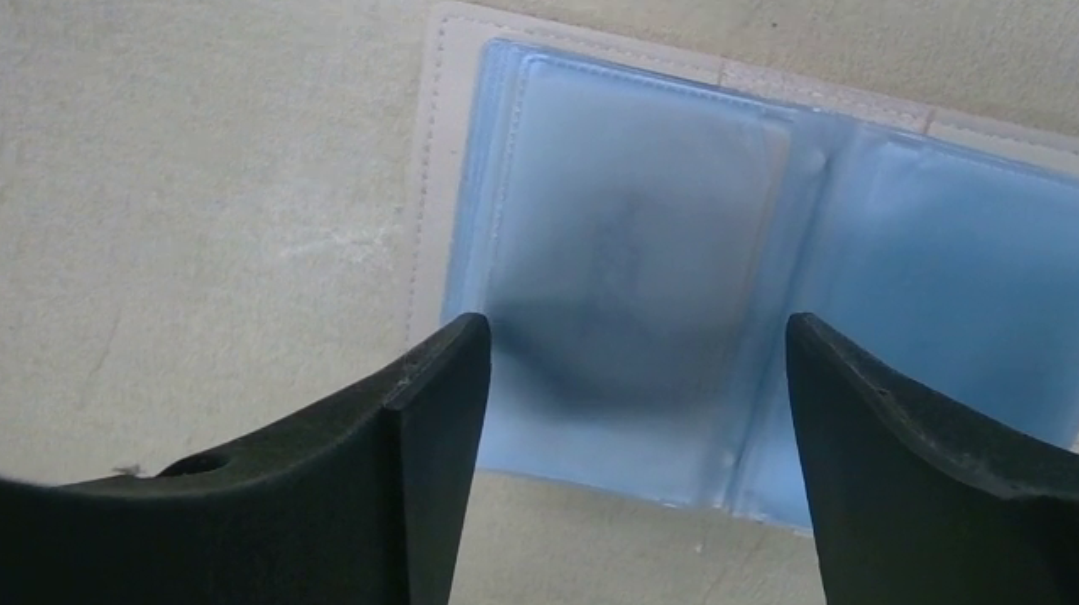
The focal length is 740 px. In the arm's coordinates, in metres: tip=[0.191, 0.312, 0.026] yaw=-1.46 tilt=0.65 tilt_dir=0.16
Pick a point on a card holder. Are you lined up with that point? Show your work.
Card holder: at (682, 208)
Going straight down, the gripper lands at: (640, 306)
Error right in the image ≈ 0.009 m
Error up in the image ≈ 0.022 m
Image right, in the arm's axes = (cos(yaw), sin(yaw)) = (cos(-1.46), sin(-1.46)) = (0.111, -0.994)
Image up, in the arm's axes = (-sin(yaw), cos(yaw)) = (0.994, 0.111)
Move = error right · image right + error up · image up = 0.009 · (0.111, -0.994) + 0.022 · (0.994, 0.111) = (0.023, -0.007) m
Target = tip + move = (0.191, 0.312) + (0.023, -0.007) = (0.214, 0.305) m
Distance to move = √(0.023² + (-0.007)²) = 0.024 m
Lined up (within 0.02 m)? 0.024 ≥ 0.02, so no
